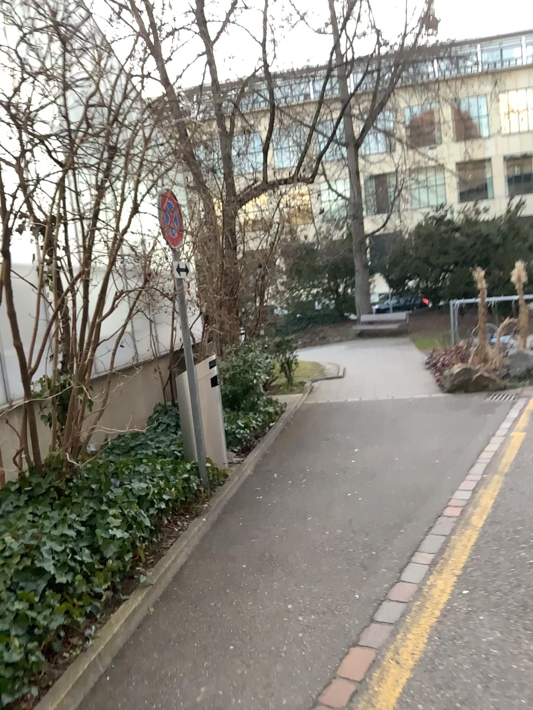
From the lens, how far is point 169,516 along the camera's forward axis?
3873 millimetres

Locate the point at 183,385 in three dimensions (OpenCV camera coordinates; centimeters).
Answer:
(-65, 31, 470)

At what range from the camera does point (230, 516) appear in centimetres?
418

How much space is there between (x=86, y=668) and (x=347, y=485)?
8.43ft

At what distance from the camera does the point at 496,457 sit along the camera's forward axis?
15.8 ft

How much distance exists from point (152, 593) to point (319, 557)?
3.18 feet

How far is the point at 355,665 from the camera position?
2393 mm

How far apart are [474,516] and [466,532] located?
0.26 meters

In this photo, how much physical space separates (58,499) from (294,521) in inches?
60.3

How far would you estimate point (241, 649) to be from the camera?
258 centimetres

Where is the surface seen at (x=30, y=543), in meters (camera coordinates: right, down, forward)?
(-1.16, 0.97, 2.91)

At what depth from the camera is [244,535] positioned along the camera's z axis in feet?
12.5

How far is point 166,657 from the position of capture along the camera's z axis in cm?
257

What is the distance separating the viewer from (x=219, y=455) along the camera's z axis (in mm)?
4715

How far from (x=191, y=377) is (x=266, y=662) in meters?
2.57

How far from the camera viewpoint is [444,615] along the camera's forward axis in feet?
8.84

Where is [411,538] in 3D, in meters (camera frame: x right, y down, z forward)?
(0.88, 1.15, 3.56)
